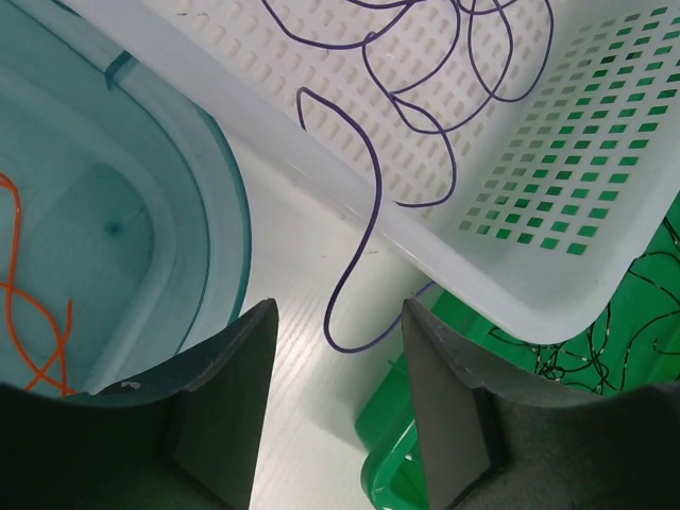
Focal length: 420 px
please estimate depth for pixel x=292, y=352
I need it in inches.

9.7 inches

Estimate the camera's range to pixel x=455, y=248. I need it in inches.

9.6 inches

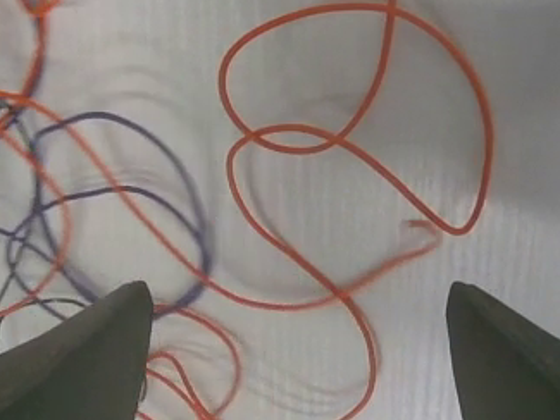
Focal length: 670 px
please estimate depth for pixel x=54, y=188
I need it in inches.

9.6 inches

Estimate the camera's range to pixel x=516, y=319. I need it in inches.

4.6 inches

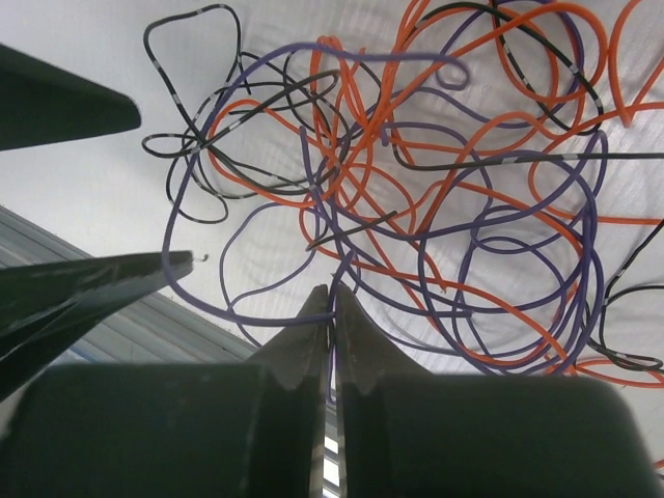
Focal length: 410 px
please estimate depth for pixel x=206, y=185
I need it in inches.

8.7 inches

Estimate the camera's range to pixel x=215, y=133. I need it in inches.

8.2 inches

